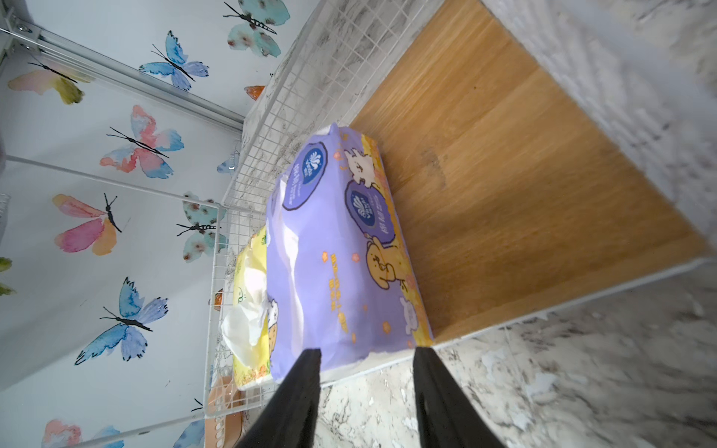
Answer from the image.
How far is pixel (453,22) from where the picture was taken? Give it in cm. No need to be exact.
16 centimeters
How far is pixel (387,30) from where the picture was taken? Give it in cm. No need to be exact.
24 centimeters
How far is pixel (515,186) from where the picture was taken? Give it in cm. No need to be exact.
12 centimeters
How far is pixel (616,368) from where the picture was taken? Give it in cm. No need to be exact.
10 centimeters
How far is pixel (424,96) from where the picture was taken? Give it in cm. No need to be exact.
17 centimeters
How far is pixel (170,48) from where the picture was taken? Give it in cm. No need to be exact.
49 centimeters
